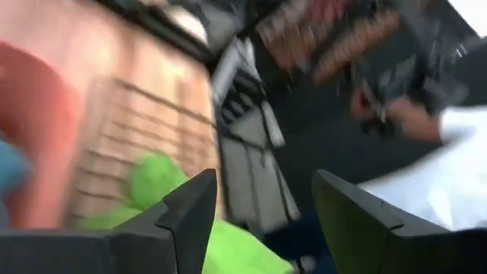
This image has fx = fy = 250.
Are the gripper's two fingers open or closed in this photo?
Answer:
Open, with a gap between them
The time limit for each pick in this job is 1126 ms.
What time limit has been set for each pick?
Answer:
The time limit for each pick is 1126 ms.
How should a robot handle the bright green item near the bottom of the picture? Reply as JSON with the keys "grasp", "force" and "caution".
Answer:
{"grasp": "pinch a raised fold between the fingers", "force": "light but firm", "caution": "lift slowly so it does not snag on the nearby frame"}
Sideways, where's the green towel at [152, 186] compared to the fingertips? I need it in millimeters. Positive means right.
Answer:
-137
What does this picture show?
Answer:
A blurry, tilted view past two dark gripper fingers shows a bright green cloth-like item, a rounded red-orange object and a rack-like frame on a light wood-toned surface, with a dark area and something white to the right.
